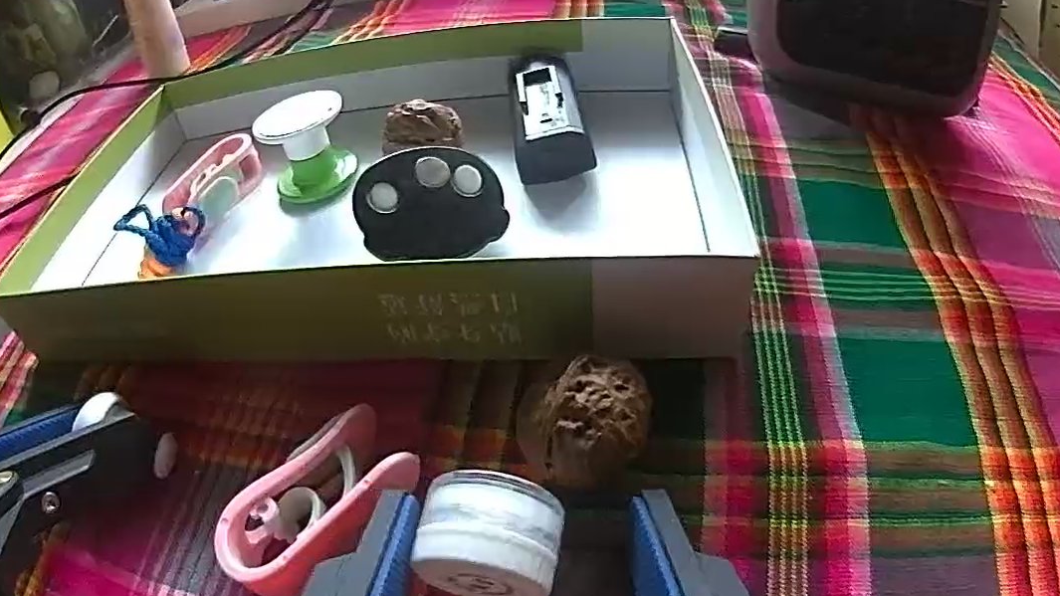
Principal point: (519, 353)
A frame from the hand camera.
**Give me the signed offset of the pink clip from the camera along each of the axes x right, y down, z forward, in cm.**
(-4.6, 3.4, 12.5)

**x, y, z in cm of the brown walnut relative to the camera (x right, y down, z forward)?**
(1.4, 1.3, 12.1)

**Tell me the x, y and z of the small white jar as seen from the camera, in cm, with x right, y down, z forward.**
(-0.5, 3.3, 10.2)

